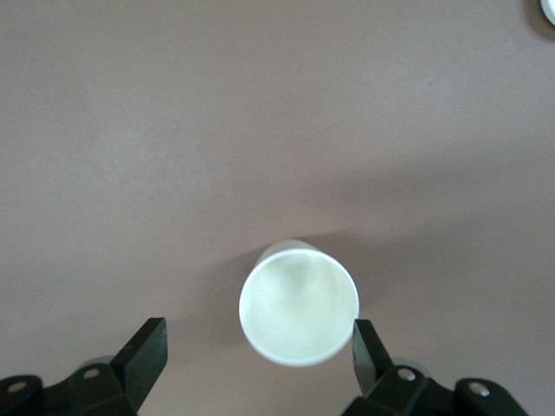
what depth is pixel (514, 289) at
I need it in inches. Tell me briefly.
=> Pixel (514, 289) sits 12.0 inches from the camera.
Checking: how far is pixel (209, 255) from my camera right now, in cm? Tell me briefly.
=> In this image, the depth of pixel (209, 255) is roughly 29.1 centimetres.
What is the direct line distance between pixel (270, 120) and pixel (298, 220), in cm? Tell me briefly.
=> As the crow flies, pixel (270, 120) to pixel (298, 220) is 8.7 centimetres.
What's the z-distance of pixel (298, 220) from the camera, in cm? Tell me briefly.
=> Seen from the camera, pixel (298, 220) lies at a depth of 29.1 centimetres.
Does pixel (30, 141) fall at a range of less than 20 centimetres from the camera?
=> No.
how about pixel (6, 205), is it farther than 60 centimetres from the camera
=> No.
